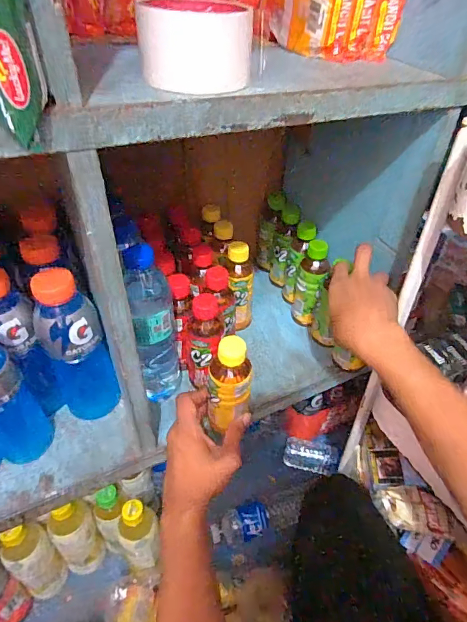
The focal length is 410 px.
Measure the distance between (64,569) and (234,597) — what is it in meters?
0.29

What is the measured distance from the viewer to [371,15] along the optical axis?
372 millimetres

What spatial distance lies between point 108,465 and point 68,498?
52 millimetres

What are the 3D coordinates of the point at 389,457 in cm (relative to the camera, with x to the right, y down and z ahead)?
(23.7, 22.0, 60.8)

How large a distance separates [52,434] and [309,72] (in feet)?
1.64

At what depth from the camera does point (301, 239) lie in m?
0.64

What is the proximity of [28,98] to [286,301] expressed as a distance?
0.54 m

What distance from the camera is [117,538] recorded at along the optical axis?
665mm

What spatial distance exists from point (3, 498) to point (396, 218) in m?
0.55

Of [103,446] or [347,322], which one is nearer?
[347,322]

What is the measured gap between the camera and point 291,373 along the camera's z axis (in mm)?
594

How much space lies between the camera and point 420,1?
36.3 cm

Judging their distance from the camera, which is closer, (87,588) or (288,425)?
(87,588)

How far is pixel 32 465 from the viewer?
0.51m

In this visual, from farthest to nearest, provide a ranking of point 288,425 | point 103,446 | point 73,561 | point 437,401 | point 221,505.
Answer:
point 288,425 > point 221,505 > point 73,561 > point 103,446 > point 437,401

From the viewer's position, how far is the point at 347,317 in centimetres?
42.4

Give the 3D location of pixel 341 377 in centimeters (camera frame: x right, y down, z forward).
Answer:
(16.0, 9.7, 59.3)

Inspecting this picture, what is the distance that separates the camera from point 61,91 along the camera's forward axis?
0.792 feet

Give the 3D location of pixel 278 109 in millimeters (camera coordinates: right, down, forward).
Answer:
(35, -151, 297)

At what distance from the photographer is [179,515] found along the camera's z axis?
0.43 meters

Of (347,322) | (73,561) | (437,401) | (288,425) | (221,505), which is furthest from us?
(288,425)

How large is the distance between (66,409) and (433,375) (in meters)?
0.45

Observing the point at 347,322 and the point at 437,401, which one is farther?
the point at 347,322
